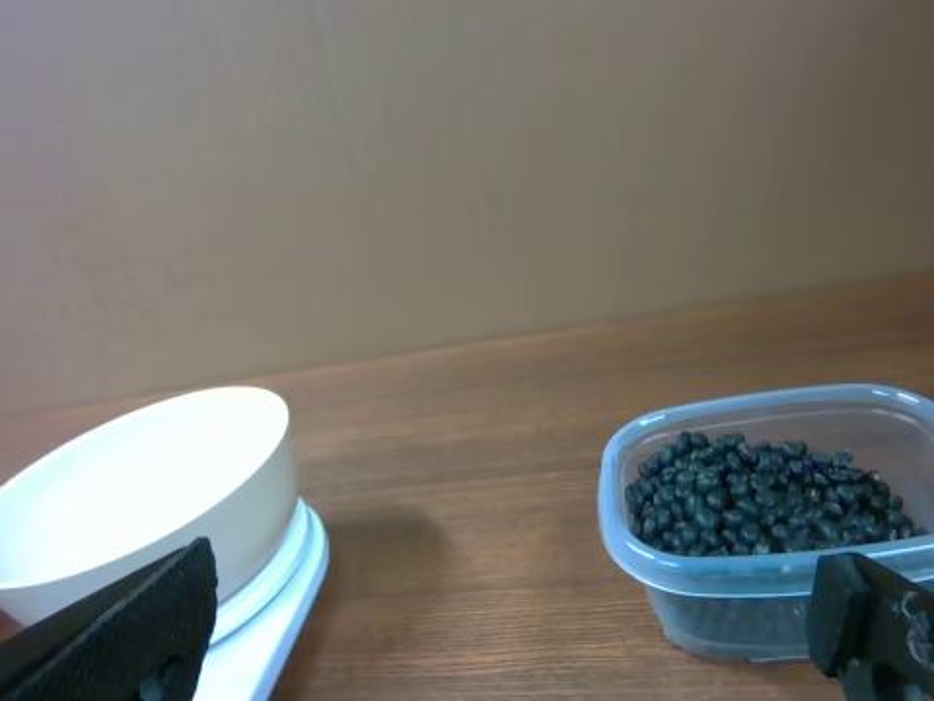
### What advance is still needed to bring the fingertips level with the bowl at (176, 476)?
~26.1 cm

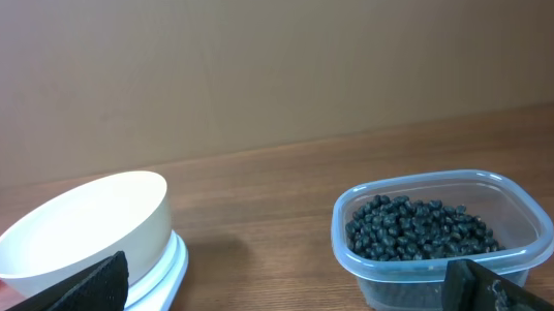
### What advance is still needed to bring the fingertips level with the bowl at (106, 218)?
~26.1 cm

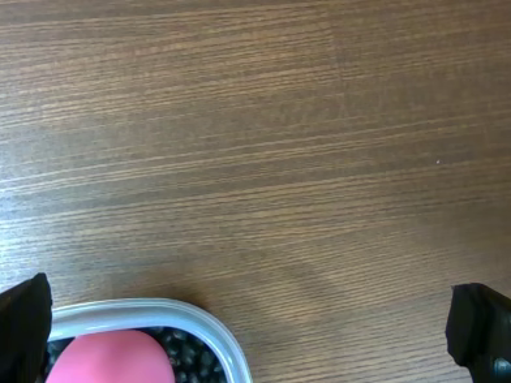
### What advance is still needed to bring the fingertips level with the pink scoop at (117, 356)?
~7.0 cm

